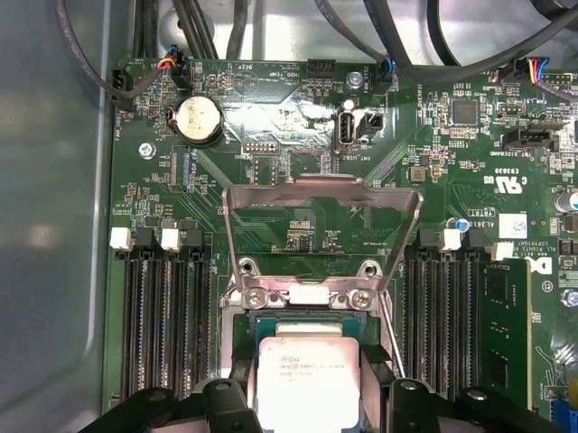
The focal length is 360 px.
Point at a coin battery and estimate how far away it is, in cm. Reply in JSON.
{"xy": [200, 118], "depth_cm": 15.9}
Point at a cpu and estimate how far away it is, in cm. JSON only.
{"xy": [307, 382], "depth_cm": 14.6}
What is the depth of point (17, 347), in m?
0.11
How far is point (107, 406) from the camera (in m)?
0.16
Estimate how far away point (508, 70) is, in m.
0.16
